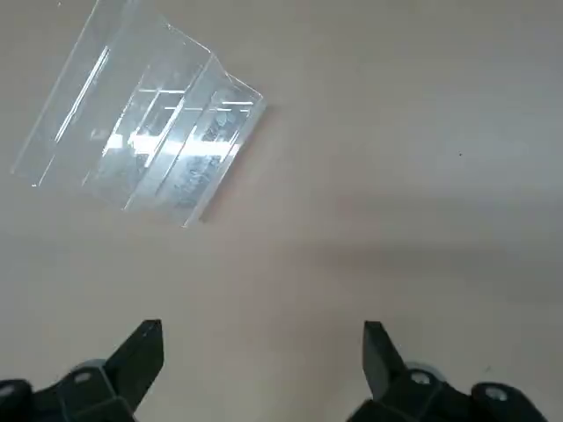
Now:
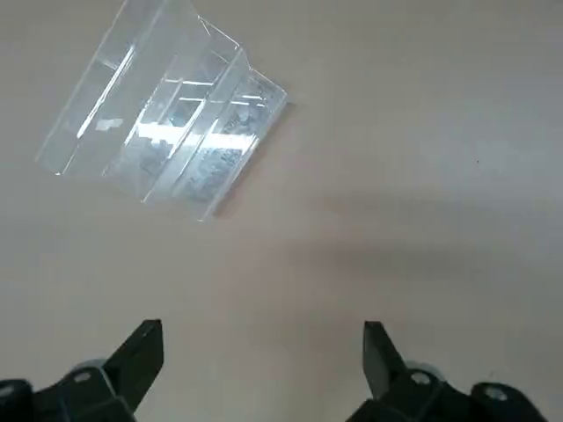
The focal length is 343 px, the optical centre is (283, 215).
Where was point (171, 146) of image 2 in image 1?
[147, 154]
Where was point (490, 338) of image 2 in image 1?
[482, 332]
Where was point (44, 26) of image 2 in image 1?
[24, 44]
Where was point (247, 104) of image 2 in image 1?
[228, 110]
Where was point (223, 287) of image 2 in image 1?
[211, 292]
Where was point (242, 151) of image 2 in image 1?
[221, 157]
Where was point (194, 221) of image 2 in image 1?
[180, 228]
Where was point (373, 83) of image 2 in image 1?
[349, 82]
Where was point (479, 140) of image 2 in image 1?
[459, 134]
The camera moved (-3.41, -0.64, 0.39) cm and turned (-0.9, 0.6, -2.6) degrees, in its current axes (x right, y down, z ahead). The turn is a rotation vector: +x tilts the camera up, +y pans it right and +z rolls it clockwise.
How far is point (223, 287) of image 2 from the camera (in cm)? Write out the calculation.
Match in image 1: (211, 292)
Lens distortion: small
Without the rotation = (211, 292) rotated by (0.9, -0.6, 2.6) degrees = (204, 283)
Disparity in x = 204 - 223 = -19 px
Pixels from centre = 204 - 283 = -79 px
Depth = (focal length * move right - pixels from centre * move ahead) / disparity = (343 * (-3.41) - (-79) * 0.39) / (-19) = (-1169.63 - (-30.81)) / (-19) = -1138.82 / (-19) = 59.9 cm
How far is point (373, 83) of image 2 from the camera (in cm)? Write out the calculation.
Match in image 1: (349, 82)
Lens distortion: small
Without the rotation = (349, 82) rotated by (0.9, -0.6, 2.6) degrees = (352, 79)
Disparity in x = 352 - 373 = -21 px
Pixels from centre = 352 - 283 = 69 px
Depth = (focal length * move right - pixels from centre * move ahead) / disparity = (343 * (-3.41) - 69 * 0.39) / (-21) = (-1169.63 - 26.91) / (-21) = -1196.54 / (-21) = 57.0 cm
